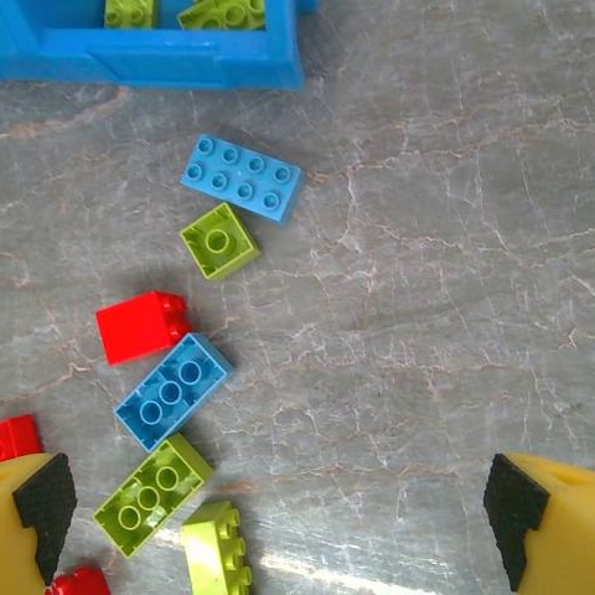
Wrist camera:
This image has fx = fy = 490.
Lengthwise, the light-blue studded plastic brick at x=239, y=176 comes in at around 6.6 cm.
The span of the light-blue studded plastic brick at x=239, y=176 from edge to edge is 3.1 cm.
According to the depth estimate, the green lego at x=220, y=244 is 28.0 cm from the camera.
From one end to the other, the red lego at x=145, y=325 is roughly 4.9 cm.
